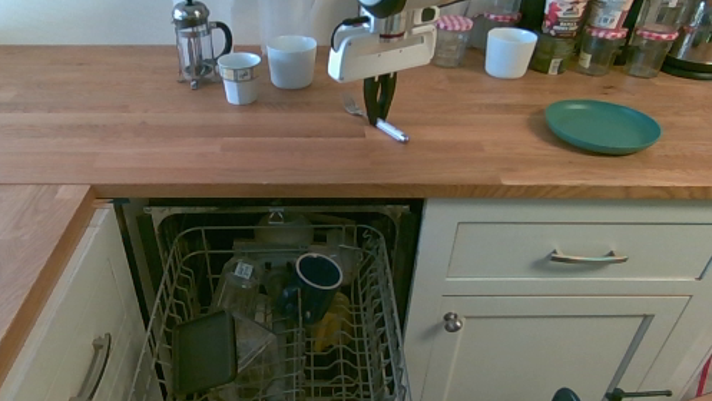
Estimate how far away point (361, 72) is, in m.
0.925
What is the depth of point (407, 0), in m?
0.745
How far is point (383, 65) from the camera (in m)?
0.940
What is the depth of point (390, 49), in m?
0.933
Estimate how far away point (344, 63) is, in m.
0.899
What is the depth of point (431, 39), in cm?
95.7
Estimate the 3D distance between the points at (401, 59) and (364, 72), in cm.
7.6
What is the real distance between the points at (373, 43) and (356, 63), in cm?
4.1
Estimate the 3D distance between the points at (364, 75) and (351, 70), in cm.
2.9
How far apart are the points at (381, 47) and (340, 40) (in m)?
0.079
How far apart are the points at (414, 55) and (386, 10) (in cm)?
22.7
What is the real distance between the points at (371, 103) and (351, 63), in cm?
10.1
